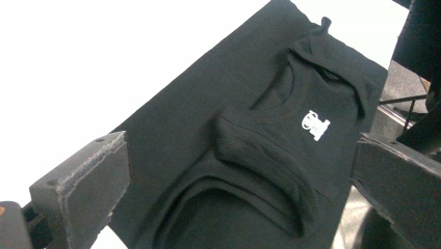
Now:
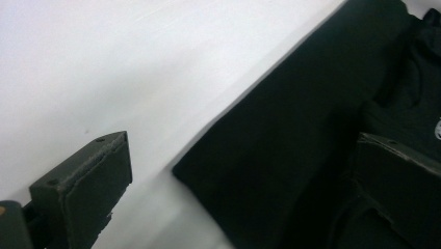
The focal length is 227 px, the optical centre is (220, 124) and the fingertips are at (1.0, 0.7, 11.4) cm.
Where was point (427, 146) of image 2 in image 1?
[290, 136]
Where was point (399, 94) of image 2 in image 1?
[269, 97]
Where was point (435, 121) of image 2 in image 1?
[303, 115]
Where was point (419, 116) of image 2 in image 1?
[283, 112]
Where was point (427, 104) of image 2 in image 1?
[296, 101]
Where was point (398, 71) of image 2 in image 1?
[279, 76]
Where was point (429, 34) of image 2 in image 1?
[302, 42]
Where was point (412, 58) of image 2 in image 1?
[289, 64]
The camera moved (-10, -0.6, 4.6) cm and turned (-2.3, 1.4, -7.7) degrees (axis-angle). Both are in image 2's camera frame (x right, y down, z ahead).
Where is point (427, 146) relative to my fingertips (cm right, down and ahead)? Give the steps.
Match in image 1: (290, 136)
Lens distortion: small
Without the rotation = (290, 136) rotated by (2.3, -1.4, 7.7) degrees = (282, 136)
Shift in x = 282 − 427 = -145 px
Pixels from centre = 282 − 220 = 62 px
Depth = (focal length × move right − pixels from centre × move ahead) ÷ shift = (227 × (-10) − 62 × 4.6) ÷ (-145) = (-2270 − 285.2) ÷ (-145) = -2555.2 ÷ (-145) = 17.6 cm
Right of the camera ≈ 16.3 cm
Down from the camera ≈ 1.8 cm
From the fingertips = (right, down, depth) − fingertips = (16.3, 1.8, 17.6) − (1.0, 0.7, 11.4) = (15.3, 1.1, 6.2) cm
Between the fingers? no
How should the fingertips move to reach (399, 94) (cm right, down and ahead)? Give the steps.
Match in image 1: (269, 97)
Lens distortion: small
Without the rotation = (269, 97) rotated by (2.3, -1.4, 7.7) degrees = (267, 94)
Shift in x = 267 − 399 = -132 px
Pixels from centre = 267 − 220 = 47 px
Depth = (focal length × move right − pixels from centre × move ahead) ÷ shift = (227 × (-10) − 47 × 4.6) ÷ (-132) = (-2270 − 216.2) ÷ (-132) = -2486.2 ÷ (-132) = 18.8 cm
Right of the camera ≈ 15.0 cm
Down from the camera ≈ -2.5 cm
From the fingertips = (right, down, depth) − fingertips = (15.0, -2.5, 18.8) − (1.0, 0.7, 11.4) = (14.0, -3.2, 7.4) cm
Between the fingers? no
